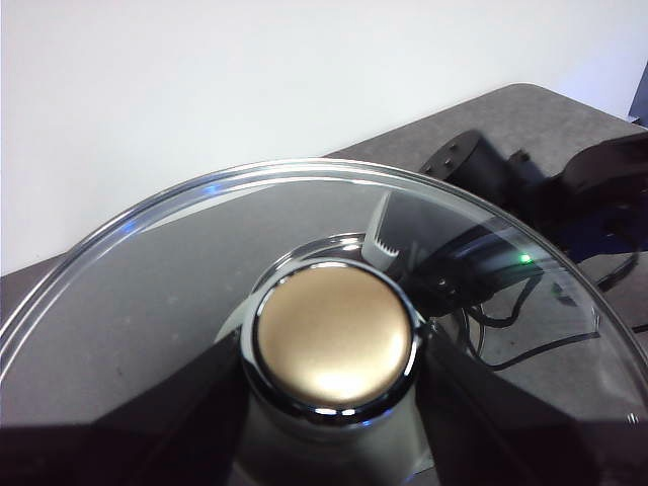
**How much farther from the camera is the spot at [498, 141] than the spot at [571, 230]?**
Something like 64.0 centimeters.

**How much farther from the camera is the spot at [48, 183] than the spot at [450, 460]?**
Something like 59.5 centimeters.

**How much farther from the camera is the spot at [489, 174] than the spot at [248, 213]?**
Something like 15.5 centimeters.

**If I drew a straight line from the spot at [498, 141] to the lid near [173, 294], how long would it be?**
Just about 91.8 centimeters.

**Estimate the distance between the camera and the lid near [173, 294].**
18.2 centimeters from the camera.

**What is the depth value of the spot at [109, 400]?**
16.9 centimeters or so.

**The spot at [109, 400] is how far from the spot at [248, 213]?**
approx 8.7 centimeters

